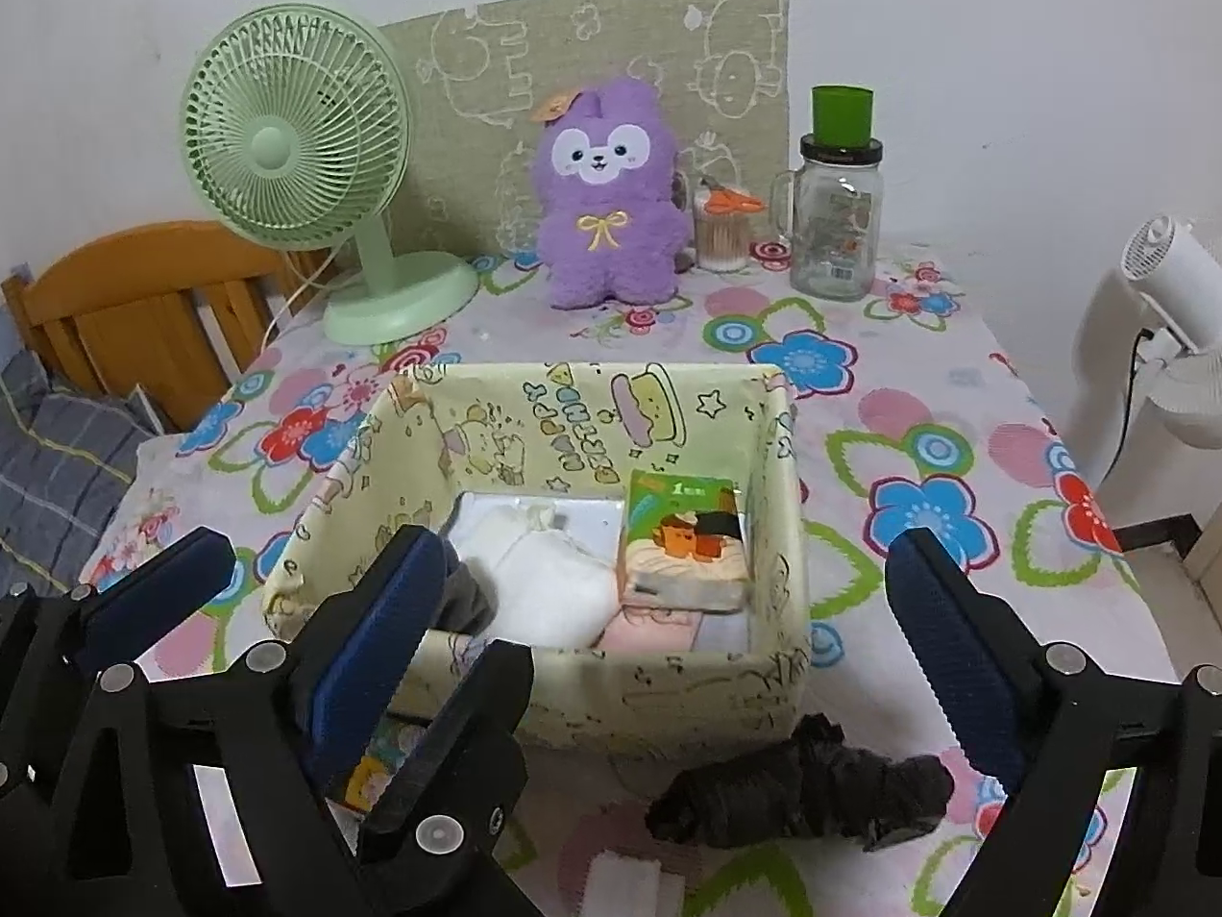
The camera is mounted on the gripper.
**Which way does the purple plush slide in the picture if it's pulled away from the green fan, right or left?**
right

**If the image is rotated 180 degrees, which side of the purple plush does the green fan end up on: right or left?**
right

